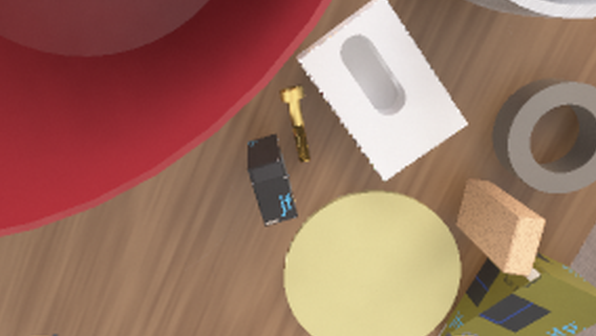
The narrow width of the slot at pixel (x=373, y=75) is 1.5 centimetres.
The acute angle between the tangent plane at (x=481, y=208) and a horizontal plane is 90°.
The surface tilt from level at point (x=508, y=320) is 34°.
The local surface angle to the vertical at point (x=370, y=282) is 90°.
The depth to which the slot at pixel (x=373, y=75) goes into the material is 1.7 centimetres.
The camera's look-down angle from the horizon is 76°.
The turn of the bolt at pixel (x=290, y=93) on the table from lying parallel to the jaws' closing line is 78°.
